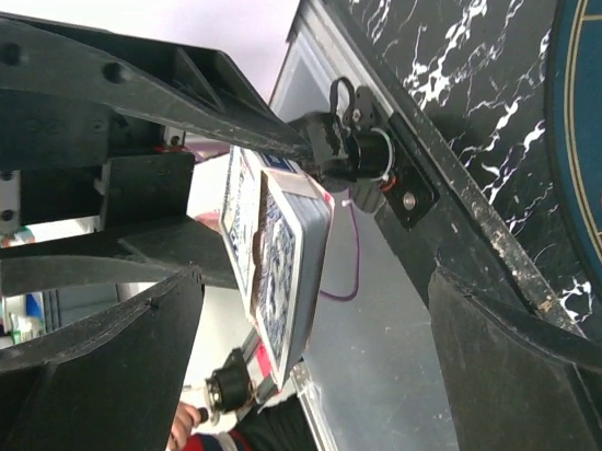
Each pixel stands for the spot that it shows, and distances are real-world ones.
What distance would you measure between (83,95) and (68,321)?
2.233 m

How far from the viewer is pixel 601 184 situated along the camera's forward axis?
322mm

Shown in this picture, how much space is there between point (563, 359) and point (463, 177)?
15.97 inches

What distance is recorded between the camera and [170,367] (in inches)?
4.62

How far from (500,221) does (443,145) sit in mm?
106

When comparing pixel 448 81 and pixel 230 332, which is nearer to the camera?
pixel 448 81

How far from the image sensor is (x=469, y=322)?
0.348 feet

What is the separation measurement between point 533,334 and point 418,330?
477 mm

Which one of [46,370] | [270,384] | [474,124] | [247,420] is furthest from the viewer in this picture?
[247,420]

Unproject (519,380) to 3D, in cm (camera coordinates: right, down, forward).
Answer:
(4.1, 2.9, 8.0)

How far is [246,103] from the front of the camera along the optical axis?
201 mm

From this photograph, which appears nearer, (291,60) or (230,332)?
(291,60)

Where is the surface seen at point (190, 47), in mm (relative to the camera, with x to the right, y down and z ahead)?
(-52, -84, 202)

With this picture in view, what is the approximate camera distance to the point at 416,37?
0.479 m

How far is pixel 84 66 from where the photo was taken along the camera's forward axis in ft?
0.520

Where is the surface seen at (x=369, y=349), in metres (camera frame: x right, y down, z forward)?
(0.102, 0.185, 0.640)

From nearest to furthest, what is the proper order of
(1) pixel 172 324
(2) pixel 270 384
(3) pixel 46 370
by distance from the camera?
1. (3) pixel 46 370
2. (1) pixel 172 324
3. (2) pixel 270 384

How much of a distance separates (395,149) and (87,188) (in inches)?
15.64

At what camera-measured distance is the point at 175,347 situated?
0.122 m

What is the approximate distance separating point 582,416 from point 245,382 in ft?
3.497

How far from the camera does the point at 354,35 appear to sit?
581 millimetres

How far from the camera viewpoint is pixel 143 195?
0.701 feet

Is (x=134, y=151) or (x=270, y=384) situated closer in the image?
(x=134, y=151)
